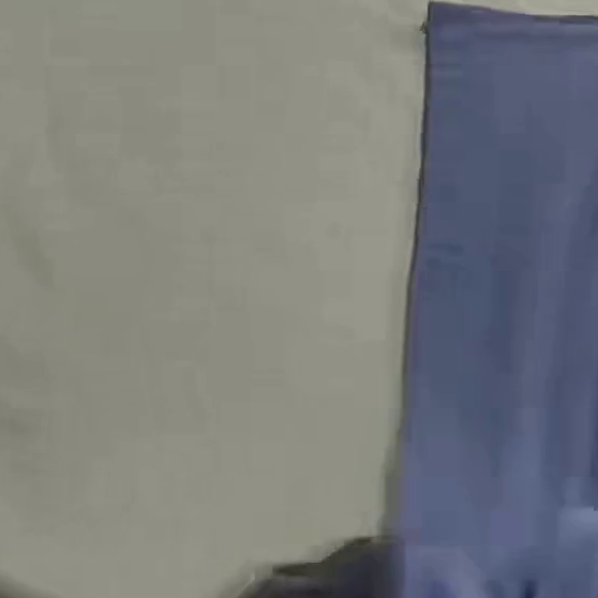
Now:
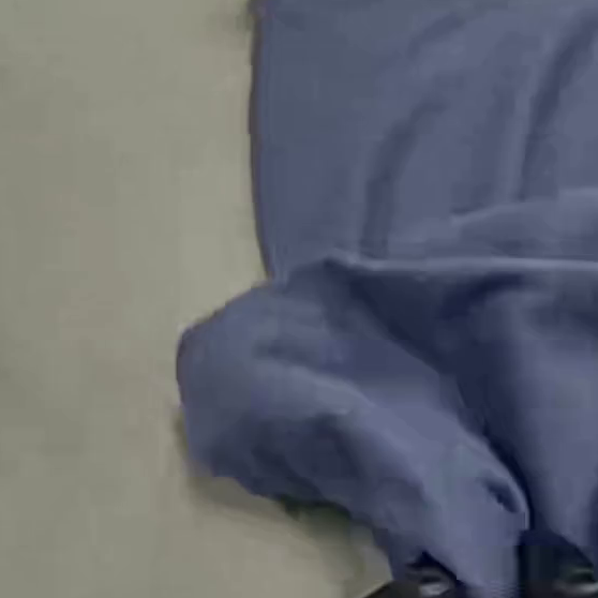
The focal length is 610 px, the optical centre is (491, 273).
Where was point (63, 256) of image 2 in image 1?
[330, 181]
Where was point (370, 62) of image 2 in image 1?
[525, 83]
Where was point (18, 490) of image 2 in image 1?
[325, 307]
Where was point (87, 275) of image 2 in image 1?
[354, 192]
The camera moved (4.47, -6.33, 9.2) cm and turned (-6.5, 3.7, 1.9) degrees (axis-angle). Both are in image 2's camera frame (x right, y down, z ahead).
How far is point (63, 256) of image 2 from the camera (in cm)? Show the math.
In image 1: (330, 181)
Lens distortion: too large to triangulate
Estimated depth ≈ 16.4 cm
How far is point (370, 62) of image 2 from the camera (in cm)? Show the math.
In image 1: (525, 83)
Lens distortion: too large to triangulate
Estimated depth ≈ 24.5 cm
